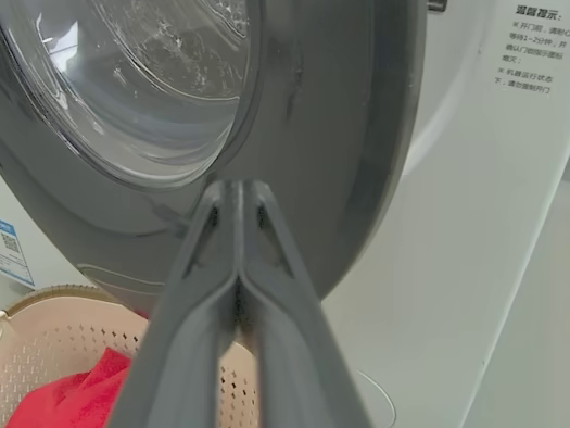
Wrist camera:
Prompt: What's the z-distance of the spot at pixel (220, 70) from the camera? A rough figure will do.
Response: Somewhere near 16 inches.

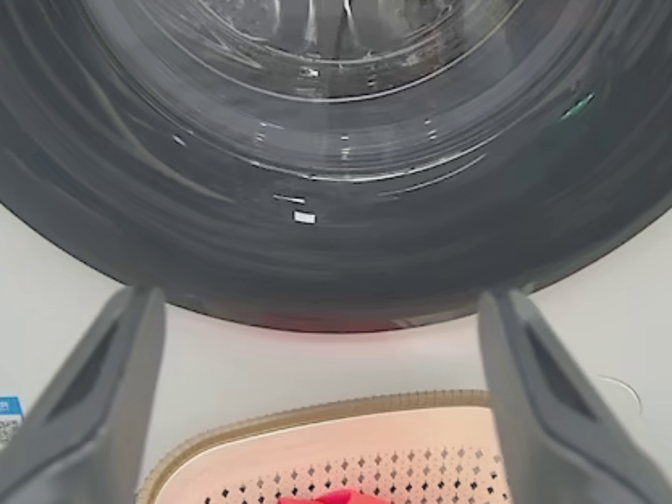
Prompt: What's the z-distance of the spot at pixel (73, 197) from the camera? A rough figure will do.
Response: Somewhere near 16 inches.

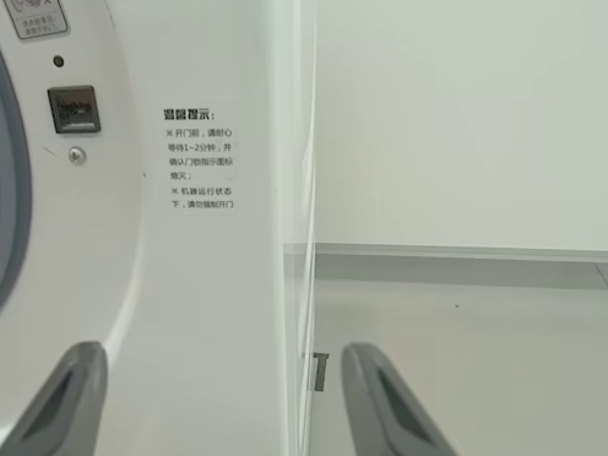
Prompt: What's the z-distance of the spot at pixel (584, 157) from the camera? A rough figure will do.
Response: Somewhere near 34 inches.

